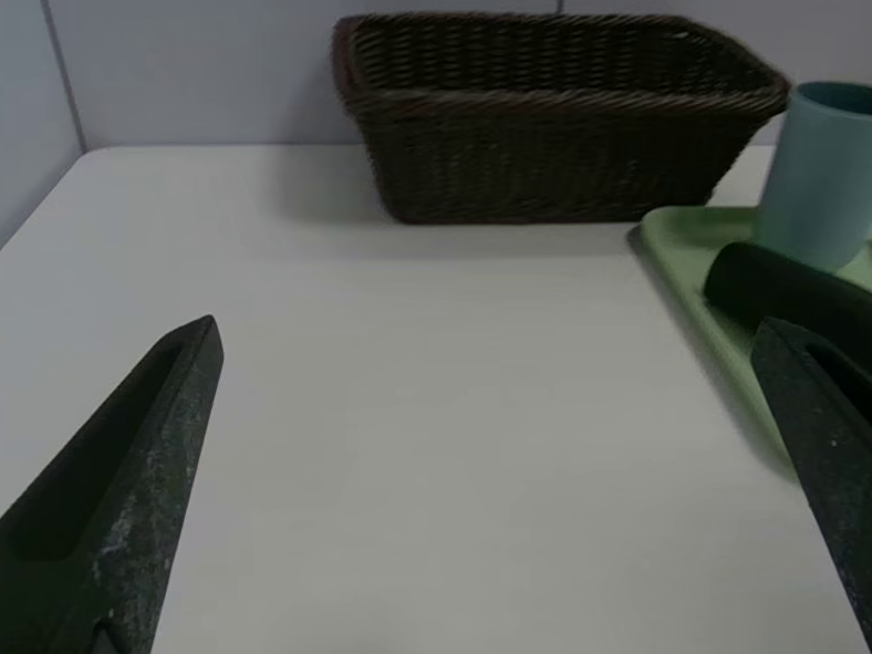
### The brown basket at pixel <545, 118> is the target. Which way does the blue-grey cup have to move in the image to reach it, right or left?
left

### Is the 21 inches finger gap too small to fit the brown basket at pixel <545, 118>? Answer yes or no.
no

